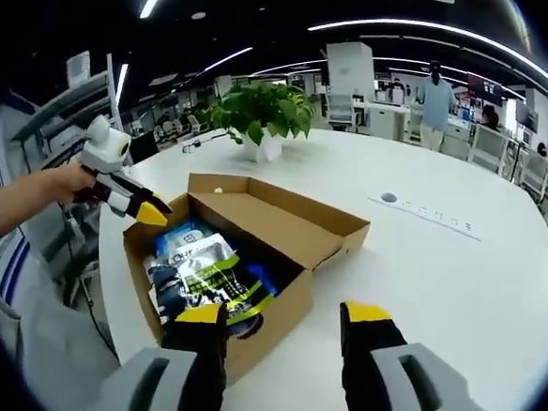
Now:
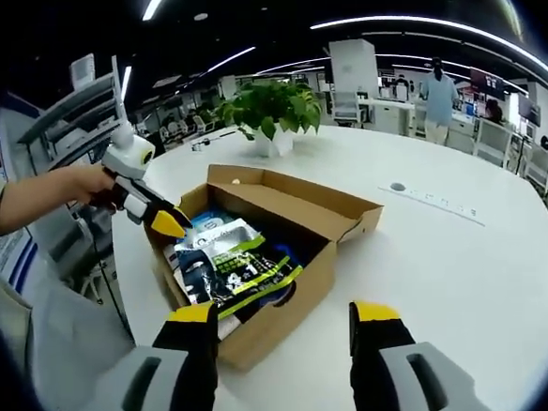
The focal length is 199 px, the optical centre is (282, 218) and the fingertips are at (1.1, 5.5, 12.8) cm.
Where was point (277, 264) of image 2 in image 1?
[248, 289]
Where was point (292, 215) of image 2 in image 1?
[269, 234]
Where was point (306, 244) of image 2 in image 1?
[282, 267]
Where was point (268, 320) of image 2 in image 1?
[239, 347]
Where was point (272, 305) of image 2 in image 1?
[237, 337]
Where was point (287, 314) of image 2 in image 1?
[257, 343]
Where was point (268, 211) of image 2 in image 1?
[243, 230]
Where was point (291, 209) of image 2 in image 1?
[270, 226]
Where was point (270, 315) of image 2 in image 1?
[239, 344]
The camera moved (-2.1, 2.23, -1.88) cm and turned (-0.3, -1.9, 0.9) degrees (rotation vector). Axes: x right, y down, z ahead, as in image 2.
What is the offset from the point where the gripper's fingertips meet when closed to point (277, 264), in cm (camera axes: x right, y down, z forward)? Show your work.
In image 1: (248, 289)
Lens distortion: too large to triangulate
Estimated depth ~ 21.7 cm
Right of the camera = (x - centre x) * depth / focal length = (277 - 282) * 21.7 / 199 = -0.5 cm
Down from the camera = (y - centre y) * depth / focal length = (264 - 218) * 21.7 / 199 = 5.0 cm
Offset = (right, down, depth) - fingertips = (-0.5, 5.0, 21.7) - (1.1, 5.5, 12.8) = (-1.6, -0.5, 8.9) cm
Between the fingers? no
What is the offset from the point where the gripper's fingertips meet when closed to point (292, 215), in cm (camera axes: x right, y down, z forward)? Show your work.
In image 1: (269, 234)
Lens distortion: small
With the camera's turn undone = (269, 234) rotated by (0.3, 1.9, -0.9) degrees = (276, 233)
Parallax in y = 233 - 215 = 18 px
Pixels from centre = 233 - 218 = 15 px
Depth = (focal length * move down - pixels from centre * move ahead) / parallax = (199 * 2.23 - 15 * (-1.88)) / 18 = (443.77 - (-28.2)) / 18 = 471.97 / 18 = 26.2 cm
Right of the camera = (x - centre x) * depth / focal length = (292 - 282) * 26.2 / 199 = 1.3 cm
Down from the camera = (y - centre y) * depth / focal length = (215 - 218) * 26.2 / 199 = -0.4 cm
Offset = (right, down, depth) - fingertips = (1.3, -0.4, 26.2) - (1.1, 5.5, 12.8) = (0.2, -5.9, 13.4) cm
Between the fingers? no
